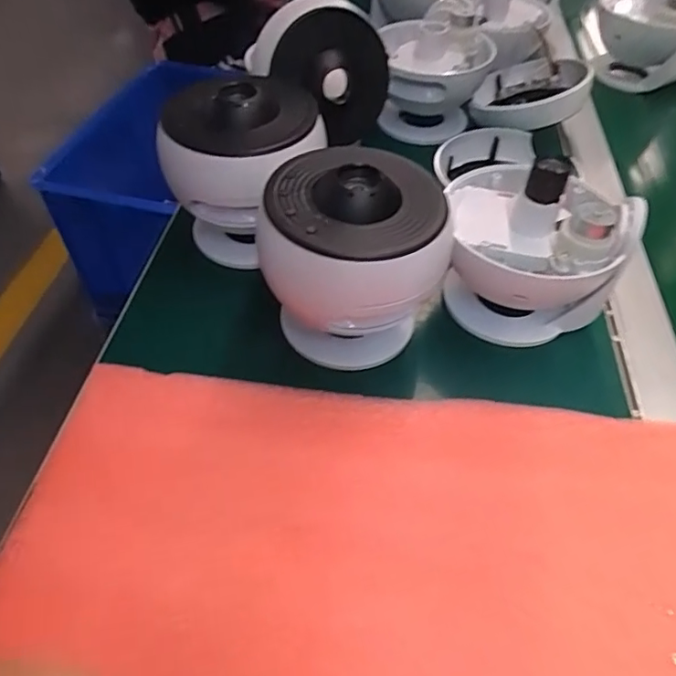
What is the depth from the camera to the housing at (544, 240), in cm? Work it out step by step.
Opposite edges: (451, 215), (648, 215)
Actual size parallel to the image plane ~ 13.4 cm
Size in pixels = 648 - 451 = 197 px
Focal length ~ 550 px
Depth = focal length * actual size / size in pixels = 550 * 13.4 / 197 = 37.4 cm
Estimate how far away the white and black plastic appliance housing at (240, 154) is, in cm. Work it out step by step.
Opposite edges: (242, 77), (241, 269)
Actual size parallel to the image plane ~ 14.0 cm
Size in pixels = sqrt((242 - 241)**2 + (269 - 77)**2) = 192 px
Depth = focal length * actual size / size in pixels = 550 * 14.0 / 192 = 40.1 cm
